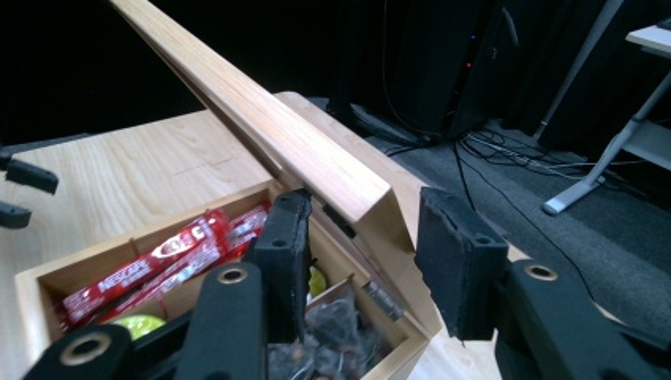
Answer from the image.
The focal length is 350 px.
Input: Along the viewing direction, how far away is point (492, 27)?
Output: Roughly 4.5 ft.
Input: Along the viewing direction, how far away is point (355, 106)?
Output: Roughly 6.0 ft.
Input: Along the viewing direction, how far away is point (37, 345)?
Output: Roughly 0.7 ft.
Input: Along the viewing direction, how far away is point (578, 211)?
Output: Roughly 5.1 ft.
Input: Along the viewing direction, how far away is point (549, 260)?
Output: Roughly 4.3 ft.
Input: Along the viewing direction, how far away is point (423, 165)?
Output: Roughly 5.6 ft.
